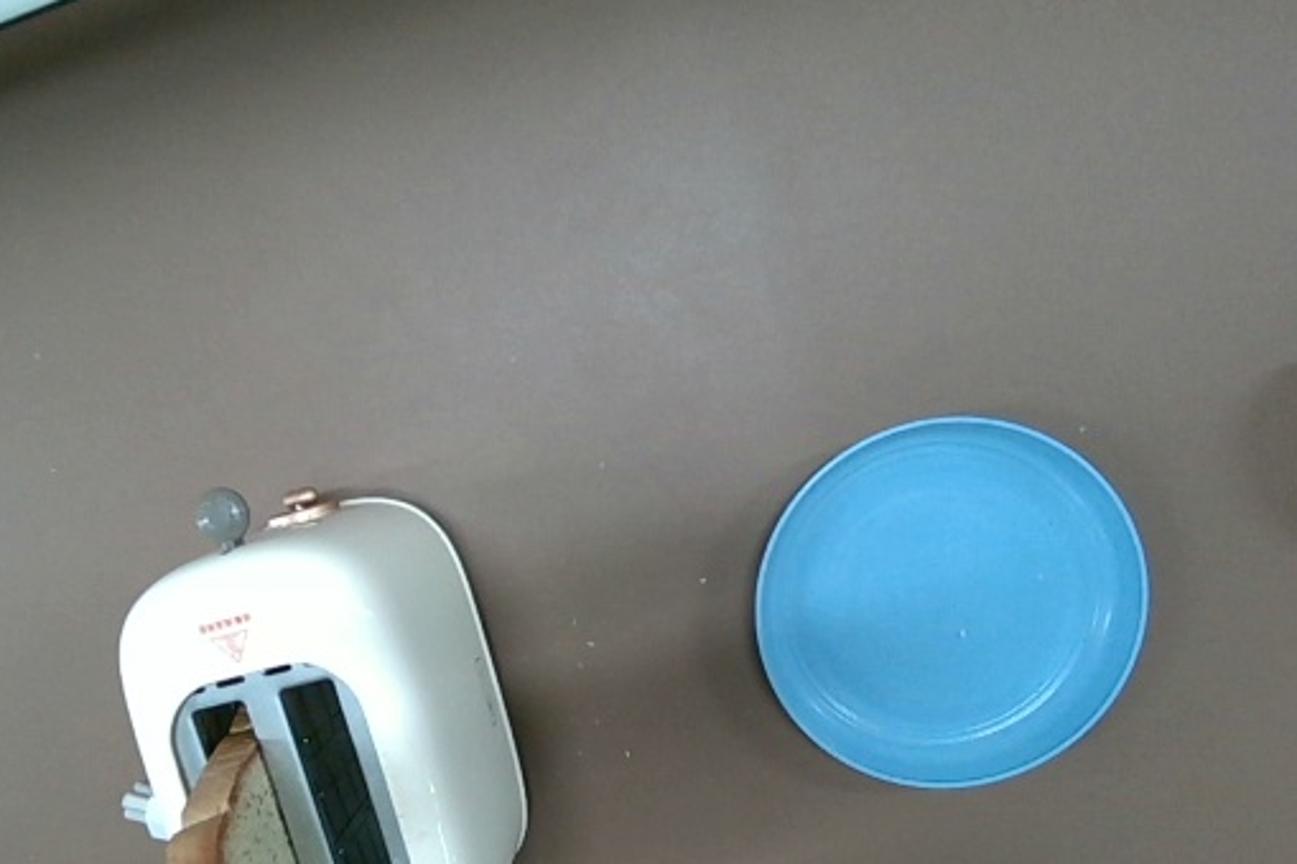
the blue plate at (951, 600) physical width (inches)	8
the blue plate at (951, 600) range from camera (inches)	21
the white toaster at (424, 671) depth (inches)	17
